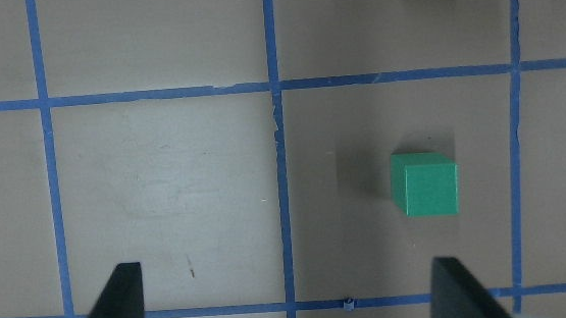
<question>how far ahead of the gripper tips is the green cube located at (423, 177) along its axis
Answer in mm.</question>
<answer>280 mm forward.</answer>
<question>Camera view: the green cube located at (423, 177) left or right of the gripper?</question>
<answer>Confirmed: right.</answer>
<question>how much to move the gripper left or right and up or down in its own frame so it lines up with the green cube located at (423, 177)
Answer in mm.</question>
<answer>Shift 154 mm right and 45 mm down.</answer>
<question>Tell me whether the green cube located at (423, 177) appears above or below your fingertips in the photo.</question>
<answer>The green cube located at (423, 177) appears above the fingertips in the photo.</answer>
